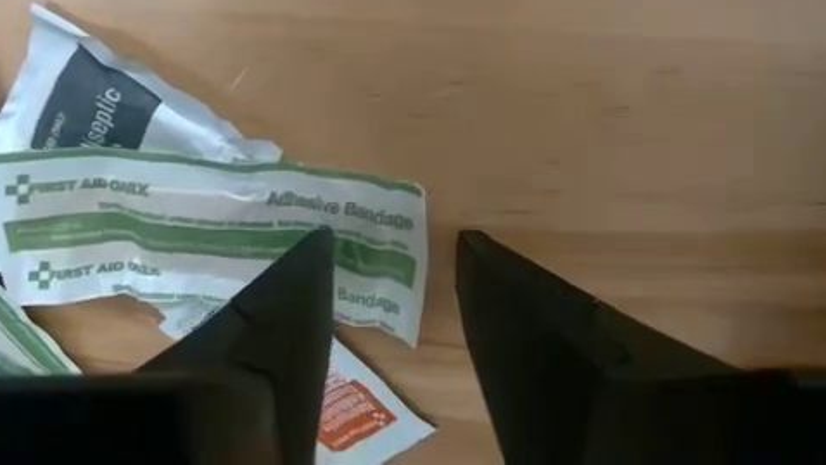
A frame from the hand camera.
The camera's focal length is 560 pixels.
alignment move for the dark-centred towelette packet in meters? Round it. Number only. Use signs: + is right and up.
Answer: [-0.06, 0.03]
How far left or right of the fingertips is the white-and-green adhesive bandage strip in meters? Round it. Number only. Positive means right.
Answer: -0.04
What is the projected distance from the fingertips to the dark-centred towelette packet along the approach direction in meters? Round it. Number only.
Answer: 0.01
